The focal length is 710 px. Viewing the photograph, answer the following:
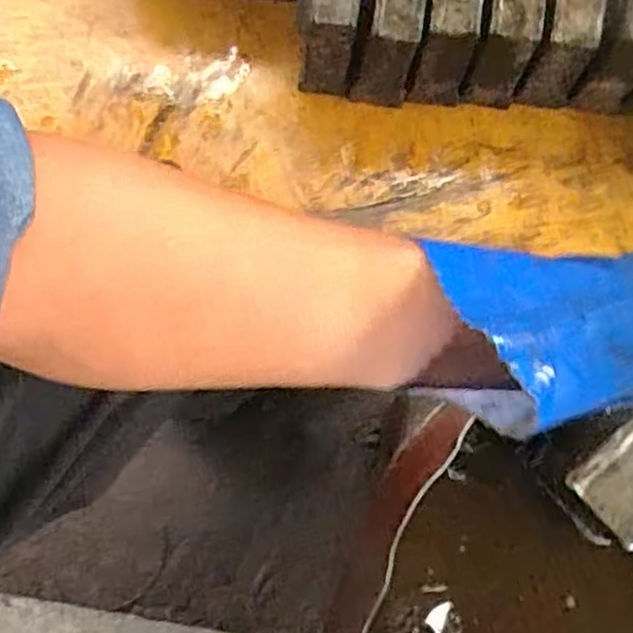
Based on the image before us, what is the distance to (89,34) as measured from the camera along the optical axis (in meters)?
1.040

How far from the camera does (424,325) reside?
0.955ft

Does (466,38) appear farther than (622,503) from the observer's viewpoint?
Yes

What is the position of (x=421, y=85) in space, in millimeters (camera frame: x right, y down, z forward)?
(143, -316, 948)

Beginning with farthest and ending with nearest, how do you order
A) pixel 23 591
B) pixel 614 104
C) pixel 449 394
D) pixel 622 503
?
pixel 614 104 → pixel 23 591 → pixel 622 503 → pixel 449 394

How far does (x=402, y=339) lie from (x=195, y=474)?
0.582 m

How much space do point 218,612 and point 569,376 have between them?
0.648 m

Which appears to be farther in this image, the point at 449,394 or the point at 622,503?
the point at 622,503

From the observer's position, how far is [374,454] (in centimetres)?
83.5

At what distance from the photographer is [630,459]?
46.1cm

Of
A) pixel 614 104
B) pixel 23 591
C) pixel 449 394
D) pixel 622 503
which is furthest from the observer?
pixel 614 104

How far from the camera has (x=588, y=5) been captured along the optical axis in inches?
33.48

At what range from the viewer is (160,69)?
1026mm

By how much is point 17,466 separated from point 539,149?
84.9 cm

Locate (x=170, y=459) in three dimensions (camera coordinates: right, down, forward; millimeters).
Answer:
(-165, 158, 823)

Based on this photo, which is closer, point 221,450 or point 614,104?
point 221,450

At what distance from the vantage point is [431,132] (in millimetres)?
986

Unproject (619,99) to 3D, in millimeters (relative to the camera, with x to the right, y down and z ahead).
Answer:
(420, -301, 971)

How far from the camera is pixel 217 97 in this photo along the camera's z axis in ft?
3.309

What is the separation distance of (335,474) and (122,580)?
0.841 feet

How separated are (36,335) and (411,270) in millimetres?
151

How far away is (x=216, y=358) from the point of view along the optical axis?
29.8 centimetres

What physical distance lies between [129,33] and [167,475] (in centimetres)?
64.4
